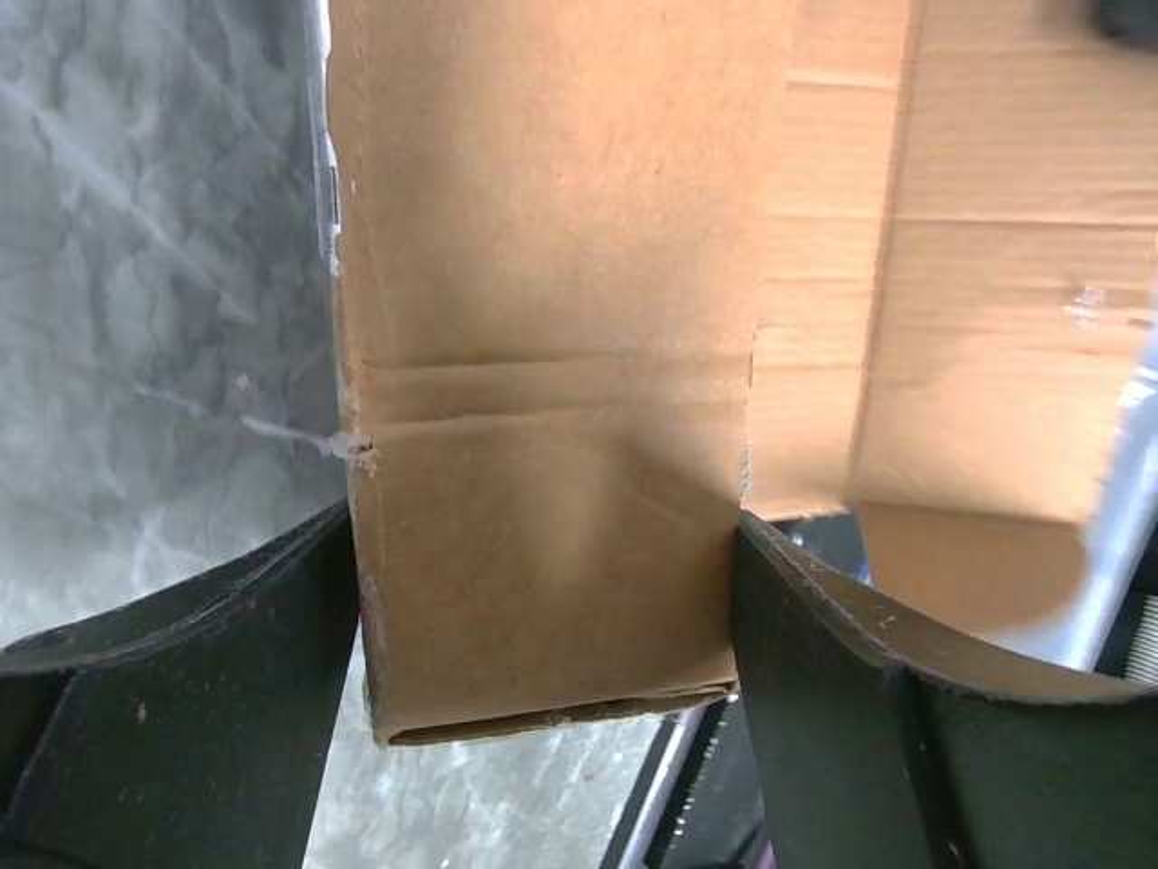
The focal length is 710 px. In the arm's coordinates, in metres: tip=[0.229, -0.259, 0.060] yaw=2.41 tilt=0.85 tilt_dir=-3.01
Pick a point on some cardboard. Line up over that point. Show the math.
Cardboard: at (661, 239)
Going straight down, the gripper lands at: (548, 523)
Gap right in the image ≈ 0.002 m
Gap up in the image ≈ 0.057 m
Image right, in the arm's axes = (cos(yaw), sin(yaw)) = (cos(2.41), sin(2.41)) = (-0.744, 0.668)
Image up, in the arm's axes = (-sin(yaw), cos(yaw)) = (-0.668, -0.744)
Move = gap right * image right + gap up * image up = 0.002 * (-0.744, 0.668) + 0.057 * (-0.668, -0.744) = (-0.040, -0.041) m
New position = tip + move = (0.229, -0.259) + (-0.040, -0.041) = (0.189, -0.300) m
Length of the move = sqrt((-0.040)^2 + (-0.041)^2) = 0.057 m
Lined up already (within 0.02 m)? 0.057 >= 0.02, so no
